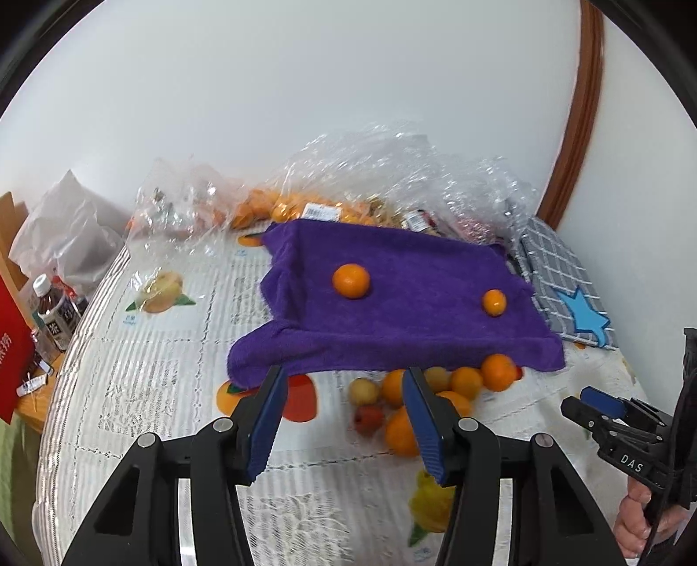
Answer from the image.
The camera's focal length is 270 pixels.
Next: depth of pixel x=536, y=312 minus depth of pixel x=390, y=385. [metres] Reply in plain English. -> It's 0.101 m deeper.
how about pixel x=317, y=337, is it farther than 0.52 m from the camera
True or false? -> False.
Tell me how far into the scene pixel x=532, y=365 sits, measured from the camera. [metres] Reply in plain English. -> Maybe 0.263 m.
